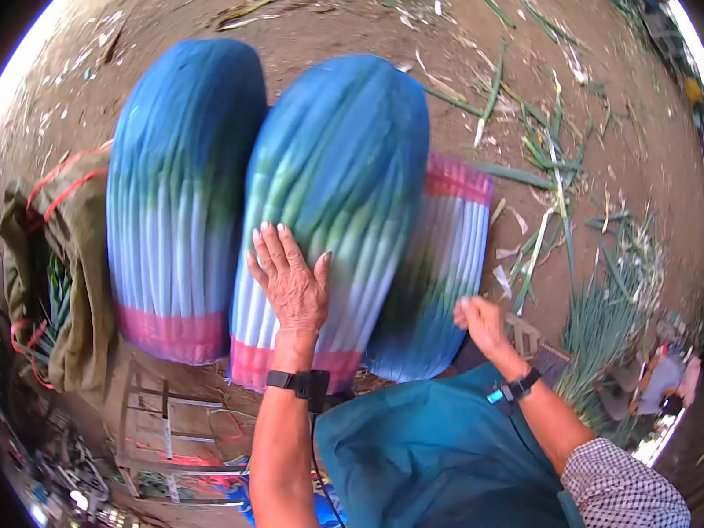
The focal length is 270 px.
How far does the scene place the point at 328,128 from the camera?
1.165 ft

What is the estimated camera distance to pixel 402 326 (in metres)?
0.684

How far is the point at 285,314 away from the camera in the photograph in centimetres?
38.8

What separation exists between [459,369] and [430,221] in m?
0.439

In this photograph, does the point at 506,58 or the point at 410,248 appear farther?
the point at 506,58

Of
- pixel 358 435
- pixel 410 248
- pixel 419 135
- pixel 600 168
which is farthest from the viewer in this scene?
pixel 600 168

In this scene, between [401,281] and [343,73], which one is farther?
[401,281]

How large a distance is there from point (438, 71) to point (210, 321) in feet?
3.371

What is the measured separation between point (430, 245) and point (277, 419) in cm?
54.0

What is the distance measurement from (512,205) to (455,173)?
1.394ft

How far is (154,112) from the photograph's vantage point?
0.301 m

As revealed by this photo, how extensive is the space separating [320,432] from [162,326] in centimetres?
42.1

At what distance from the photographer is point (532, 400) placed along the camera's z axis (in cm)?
31.2

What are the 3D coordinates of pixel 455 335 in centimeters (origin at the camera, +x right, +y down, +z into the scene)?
(28.8, 19.8, 69.6)

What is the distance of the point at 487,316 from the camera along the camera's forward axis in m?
0.411

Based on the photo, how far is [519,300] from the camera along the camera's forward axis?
3.299 feet

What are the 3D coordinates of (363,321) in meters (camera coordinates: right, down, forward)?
(0.020, 0.103, 0.484)

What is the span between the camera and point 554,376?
876 mm

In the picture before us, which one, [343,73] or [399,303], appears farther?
[399,303]

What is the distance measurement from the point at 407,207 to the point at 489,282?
73.3cm

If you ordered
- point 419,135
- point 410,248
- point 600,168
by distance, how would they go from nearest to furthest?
point 419,135 → point 410,248 → point 600,168

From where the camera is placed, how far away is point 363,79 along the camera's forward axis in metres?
0.349

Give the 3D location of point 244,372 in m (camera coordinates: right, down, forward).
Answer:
(-0.209, 0.206, 0.464)
